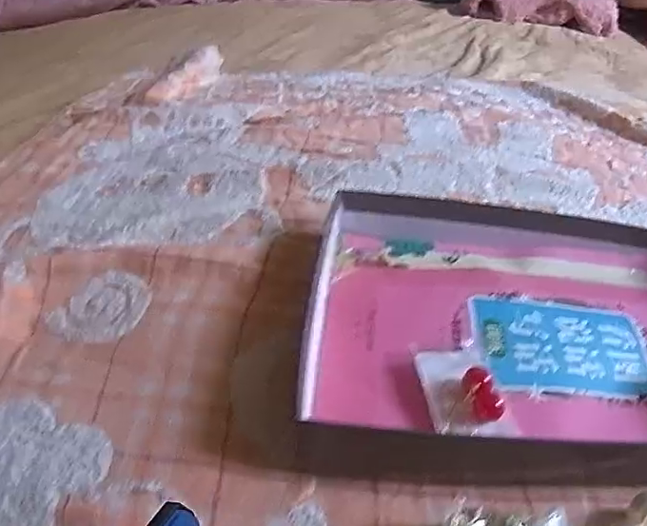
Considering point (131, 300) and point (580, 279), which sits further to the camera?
point (580, 279)

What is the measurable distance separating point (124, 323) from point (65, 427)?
0.088 meters

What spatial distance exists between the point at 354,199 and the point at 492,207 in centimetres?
10.5

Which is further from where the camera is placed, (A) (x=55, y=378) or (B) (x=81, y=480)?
(A) (x=55, y=378)

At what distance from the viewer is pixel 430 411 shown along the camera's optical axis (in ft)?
0.993

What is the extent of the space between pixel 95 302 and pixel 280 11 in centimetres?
105.6

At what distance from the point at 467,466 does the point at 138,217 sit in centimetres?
33.5

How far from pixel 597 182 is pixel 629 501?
0.408m

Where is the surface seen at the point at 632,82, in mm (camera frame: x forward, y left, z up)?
(992, -577, 374)

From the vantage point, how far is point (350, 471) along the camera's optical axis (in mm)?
266

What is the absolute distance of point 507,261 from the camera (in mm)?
431

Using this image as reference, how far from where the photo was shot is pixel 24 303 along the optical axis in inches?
14.66

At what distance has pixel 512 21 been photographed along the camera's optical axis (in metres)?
1.323

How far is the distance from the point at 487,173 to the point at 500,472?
350 mm

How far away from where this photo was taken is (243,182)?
511mm

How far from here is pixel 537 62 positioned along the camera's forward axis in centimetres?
101.6

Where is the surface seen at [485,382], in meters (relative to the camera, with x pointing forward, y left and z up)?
(0.295, -0.085, -0.063)

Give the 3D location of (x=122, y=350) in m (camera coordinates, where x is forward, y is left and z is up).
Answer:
(0.343, 0.125, -0.049)

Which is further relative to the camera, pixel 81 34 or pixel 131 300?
pixel 81 34

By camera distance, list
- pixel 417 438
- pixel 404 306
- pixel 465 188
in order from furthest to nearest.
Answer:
pixel 465 188
pixel 404 306
pixel 417 438

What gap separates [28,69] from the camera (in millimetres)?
937

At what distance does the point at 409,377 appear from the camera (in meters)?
0.326

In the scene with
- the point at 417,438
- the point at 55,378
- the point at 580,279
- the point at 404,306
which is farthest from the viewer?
the point at 580,279
